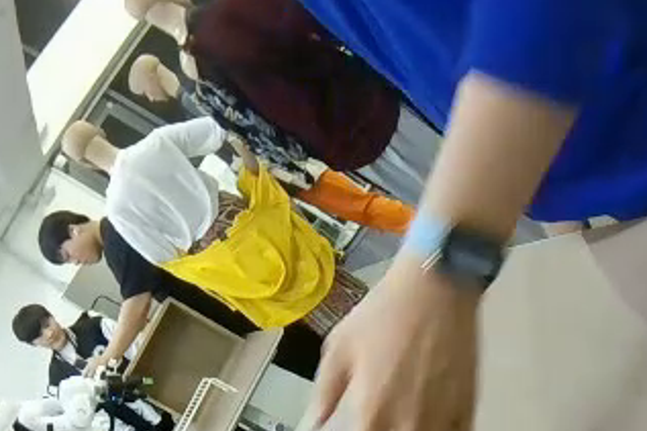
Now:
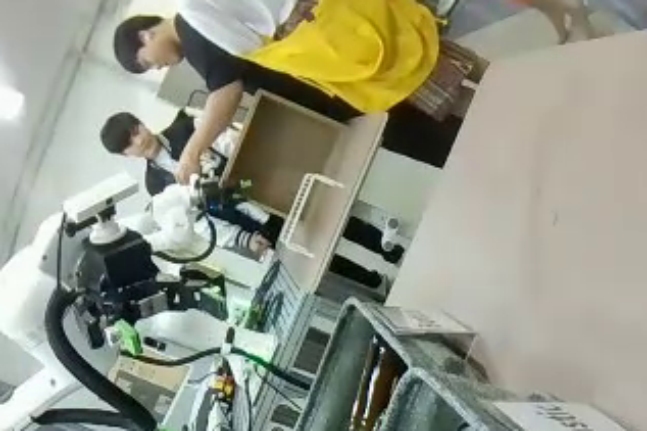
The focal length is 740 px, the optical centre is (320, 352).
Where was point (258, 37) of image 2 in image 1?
[174, 249]
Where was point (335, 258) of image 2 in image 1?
out of view
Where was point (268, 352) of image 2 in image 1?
out of view
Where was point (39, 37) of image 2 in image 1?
out of view
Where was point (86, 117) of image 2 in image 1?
out of view
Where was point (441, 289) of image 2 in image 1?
out of view
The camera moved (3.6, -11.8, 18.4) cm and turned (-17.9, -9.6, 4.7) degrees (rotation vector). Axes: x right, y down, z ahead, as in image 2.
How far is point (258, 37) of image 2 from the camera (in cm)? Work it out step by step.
In image 1: (174, 249)
Lens distortion: too large to triangulate
Depth by eye ≈ 212.3 cm
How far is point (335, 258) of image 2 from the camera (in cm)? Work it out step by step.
In image 1: out of view, so can't triangulate
Depth by eye ≈ 213.4 cm
